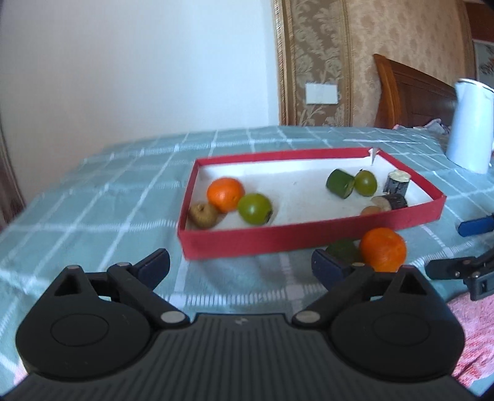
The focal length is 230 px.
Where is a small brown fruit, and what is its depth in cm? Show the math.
Location: (203, 214)
Opposite edges: (190, 205), (215, 225)
Size in pixels = √((215 - 190)² + (225 - 205)²) = 32 px
Actual size ≈ 3.4 cm
Depth = focal length · actual size / size in pixels = 230 · 3.4 / 32 = 24.4 cm
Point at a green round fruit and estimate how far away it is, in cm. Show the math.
Location: (255, 208)
Opposite edges: (236, 209), (273, 209)
Size in pixels = 273 - 236 = 37 px
Actual size ≈ 3.7 cm
Depth = focal length · actual size / size in pixels = 230 · 3.7 / 37 = 23.0 cm
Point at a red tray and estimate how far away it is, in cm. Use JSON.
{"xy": [278, 239], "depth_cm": 19.1}
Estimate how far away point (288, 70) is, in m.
0.80
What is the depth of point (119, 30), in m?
0.61
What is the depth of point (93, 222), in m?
0.26
